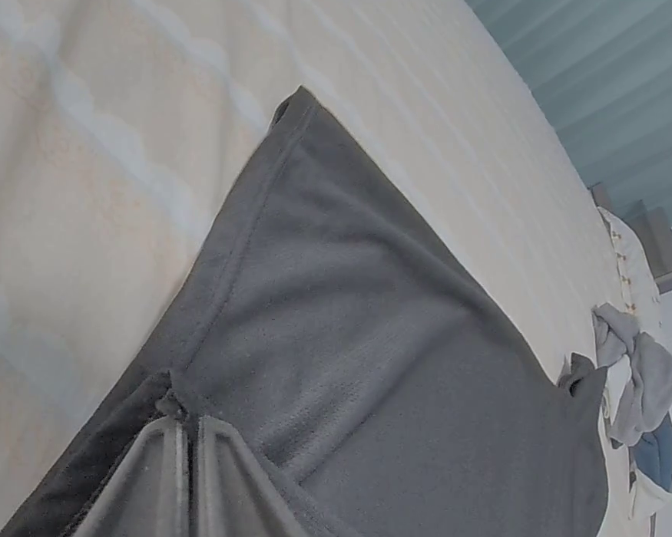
In terms of distance to the camera, between pixel <52, 147> and pixel <4, 311> the larger belongs to pixel <52, 147>.
Looking through the camera, pixel <250, 145> is about 180 mm away.
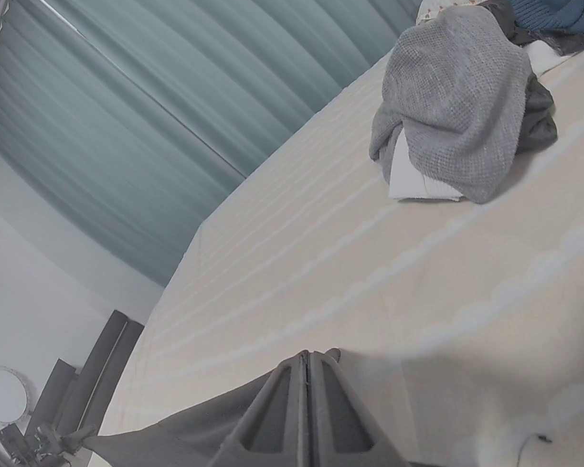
In terms of distance to the camera, between pixel <465, 172> and pixel <292, 53> the larger belongs to pixel <292, 53>.
Looking through the camera, pixel <267, 360> is about 264 mm away.
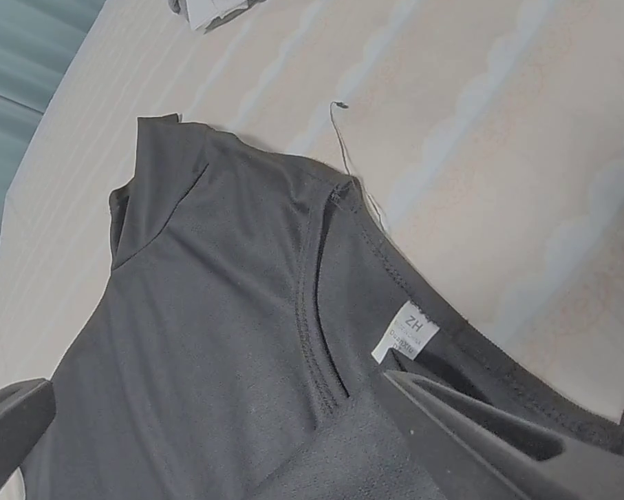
In terms of distance to the camera, between pixel <87, 4> and pixel <45, 288> the larger belongs to pixel <87, 4>.
Looking through the camera, pixel <258, 377> is about 208 mm away.
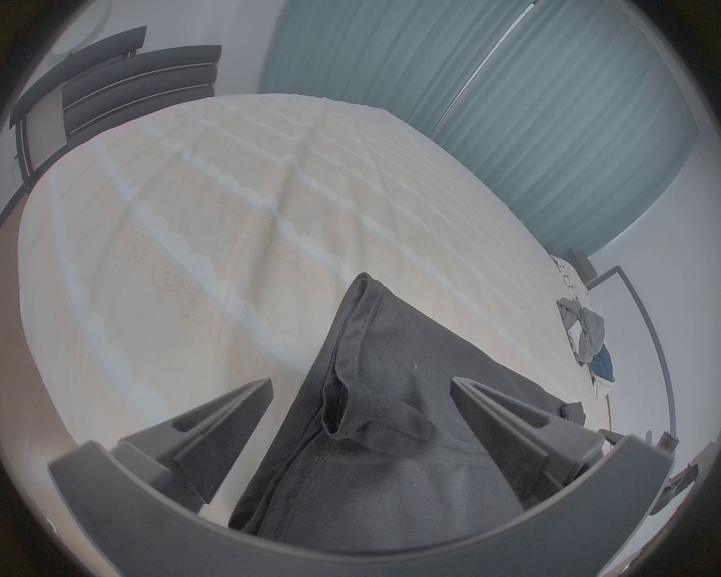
In terms of distance to the camera, between pixel <240, 363> and pixel <399, 265> the larger belongs to pixel <399, 265>.
Looking through the camera, pixel <426, 144> is about 685 mm away.
